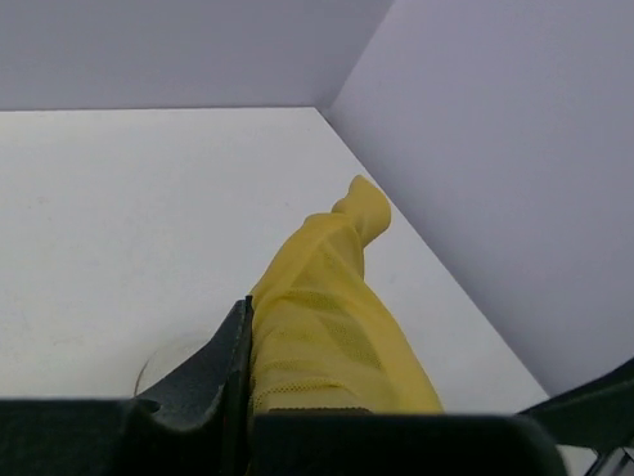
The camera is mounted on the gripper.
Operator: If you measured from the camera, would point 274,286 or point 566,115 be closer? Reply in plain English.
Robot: That would be point 274,286.
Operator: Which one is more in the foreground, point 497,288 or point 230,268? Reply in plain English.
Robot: I'd say point 230,268.
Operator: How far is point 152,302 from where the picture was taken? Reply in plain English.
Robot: Depth: 0.505m.
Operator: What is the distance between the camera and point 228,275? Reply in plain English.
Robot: I'd say 0.576m.
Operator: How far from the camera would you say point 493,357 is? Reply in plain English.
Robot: Roughly 0.711m.
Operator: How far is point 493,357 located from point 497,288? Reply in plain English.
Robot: I get 0.125m.
